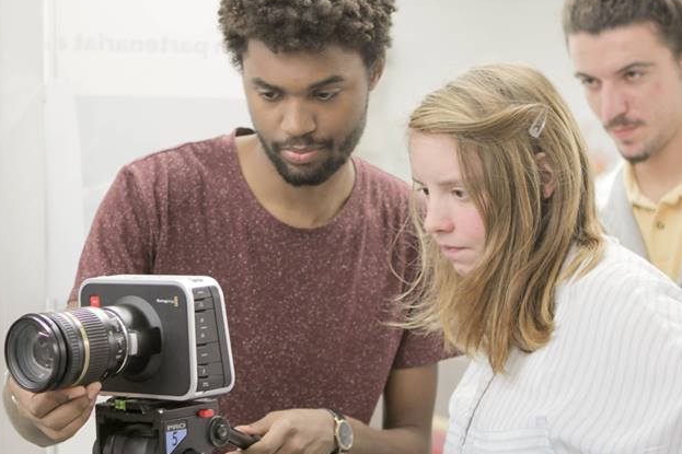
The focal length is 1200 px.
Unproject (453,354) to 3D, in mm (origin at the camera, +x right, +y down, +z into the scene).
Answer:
(157, 178, 1668)

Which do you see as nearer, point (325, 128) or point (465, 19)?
point (325, 128)

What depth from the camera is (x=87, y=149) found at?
192 cm

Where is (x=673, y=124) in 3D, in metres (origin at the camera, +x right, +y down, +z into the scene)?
(0.50, -0.16, 1.83)

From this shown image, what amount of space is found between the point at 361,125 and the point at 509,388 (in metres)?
0.43

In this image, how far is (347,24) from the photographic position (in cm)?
152

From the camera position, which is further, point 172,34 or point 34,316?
point 172,34

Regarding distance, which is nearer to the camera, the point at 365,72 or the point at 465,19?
the point at 365,72

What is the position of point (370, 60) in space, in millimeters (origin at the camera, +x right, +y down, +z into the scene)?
(39, -219, 1584)

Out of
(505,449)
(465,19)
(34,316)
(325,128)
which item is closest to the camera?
(34,316)

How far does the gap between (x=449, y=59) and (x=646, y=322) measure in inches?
221

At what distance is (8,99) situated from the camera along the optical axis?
193 cm

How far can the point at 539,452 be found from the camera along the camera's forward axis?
124 cm

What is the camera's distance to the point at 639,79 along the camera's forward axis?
5.98 feet

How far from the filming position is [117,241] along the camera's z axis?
151 cm

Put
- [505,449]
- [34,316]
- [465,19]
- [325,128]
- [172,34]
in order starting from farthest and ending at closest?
[465,19]
[172,34]
[325,128]
[505,449]
[34,316]

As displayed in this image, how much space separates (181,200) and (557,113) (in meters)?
0.50

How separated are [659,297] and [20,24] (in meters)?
1.18

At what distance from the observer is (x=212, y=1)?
6.32 feet

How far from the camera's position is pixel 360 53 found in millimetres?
1550

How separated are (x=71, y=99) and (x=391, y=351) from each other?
2.28 ft

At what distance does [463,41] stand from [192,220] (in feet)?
17.7

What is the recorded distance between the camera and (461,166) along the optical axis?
1311 millimetres
